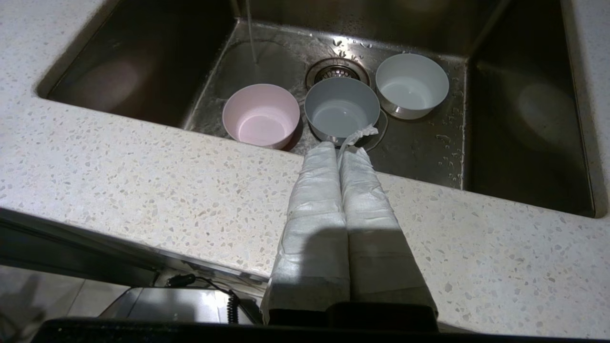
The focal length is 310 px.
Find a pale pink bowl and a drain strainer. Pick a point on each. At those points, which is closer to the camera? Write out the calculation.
Pale pink bowl: pixel (261, 115), depth ~ 52.9 cm
Drain strainer: pixel (335, 67), depth ~ 58.2 cm
Compare the depths: 52.9 < 58.2
Closer to the camera: pale pink bowl
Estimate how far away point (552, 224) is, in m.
0.219
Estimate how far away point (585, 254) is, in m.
0.211
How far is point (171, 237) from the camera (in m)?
0.218
